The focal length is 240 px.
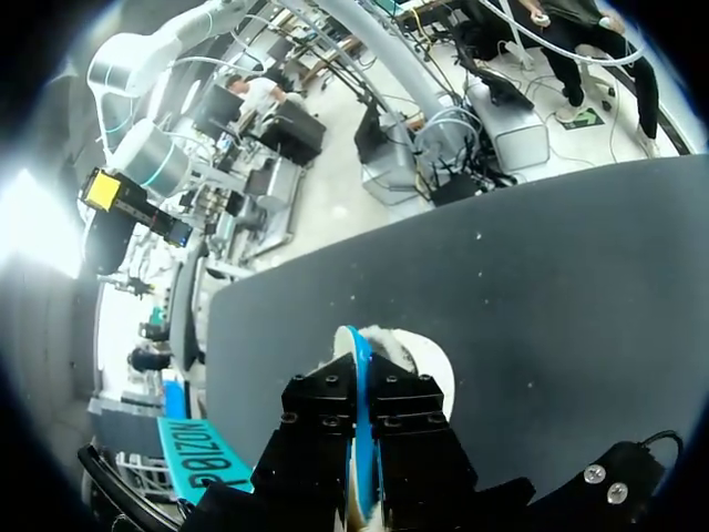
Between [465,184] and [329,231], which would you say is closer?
[465,184]

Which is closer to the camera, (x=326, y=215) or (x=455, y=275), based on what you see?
(x=455, y=275)

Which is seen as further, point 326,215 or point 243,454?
point 326,215

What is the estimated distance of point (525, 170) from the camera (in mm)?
694

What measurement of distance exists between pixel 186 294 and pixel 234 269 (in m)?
0.324

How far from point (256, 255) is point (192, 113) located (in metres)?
4.621

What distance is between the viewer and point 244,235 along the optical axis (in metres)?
2.439

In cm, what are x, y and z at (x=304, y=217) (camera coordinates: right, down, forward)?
(-44.3, -42.3, 173.0)

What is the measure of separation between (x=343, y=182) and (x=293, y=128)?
768mm

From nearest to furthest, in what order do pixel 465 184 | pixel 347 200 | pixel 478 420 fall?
1. pixel 478 420
2. pixel 465 184
3. pixel 347 200

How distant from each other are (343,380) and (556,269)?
146 mm

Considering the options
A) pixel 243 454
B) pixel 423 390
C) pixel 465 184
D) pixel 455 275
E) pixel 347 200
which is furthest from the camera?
pixel 347 200

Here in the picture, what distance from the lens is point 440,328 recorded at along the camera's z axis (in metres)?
0.162

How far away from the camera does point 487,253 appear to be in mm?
152

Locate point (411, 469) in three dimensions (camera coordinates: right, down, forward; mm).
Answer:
(14, 56, 48)

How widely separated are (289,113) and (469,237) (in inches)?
82.92

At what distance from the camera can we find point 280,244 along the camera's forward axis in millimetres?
1846

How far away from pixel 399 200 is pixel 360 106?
140.3 cm

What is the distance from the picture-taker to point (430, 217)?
191 mm

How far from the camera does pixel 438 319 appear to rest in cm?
16.5

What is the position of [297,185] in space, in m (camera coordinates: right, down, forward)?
(-0.557, -0.755, 1.881)

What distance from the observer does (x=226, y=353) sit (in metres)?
0.413

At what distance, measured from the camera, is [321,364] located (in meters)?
0.228
